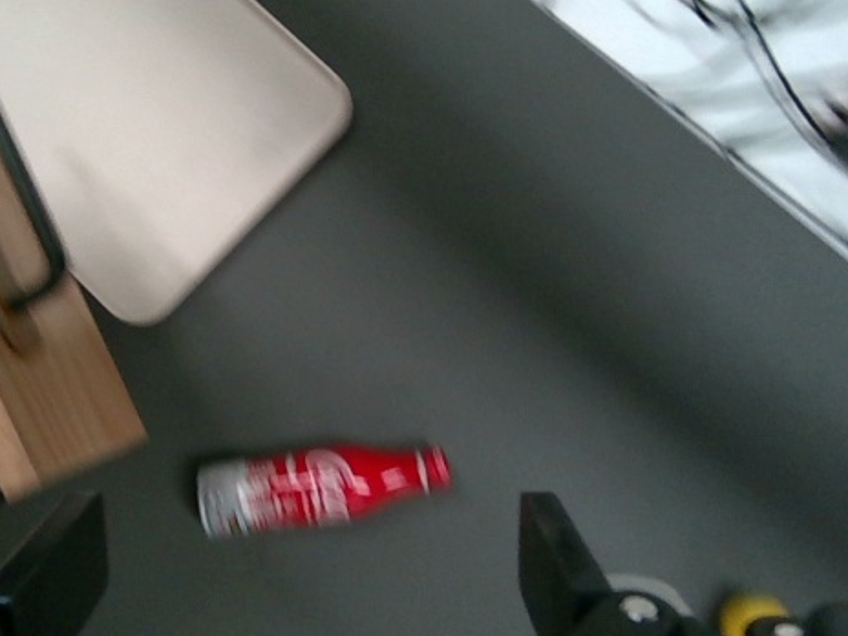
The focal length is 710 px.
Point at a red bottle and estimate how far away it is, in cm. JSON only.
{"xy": [324, 487], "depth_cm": 53.1}
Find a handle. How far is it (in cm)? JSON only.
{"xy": [0, 136], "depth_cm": 30.6}
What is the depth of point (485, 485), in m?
0.570
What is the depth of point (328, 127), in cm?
59.4
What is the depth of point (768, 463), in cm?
56.5
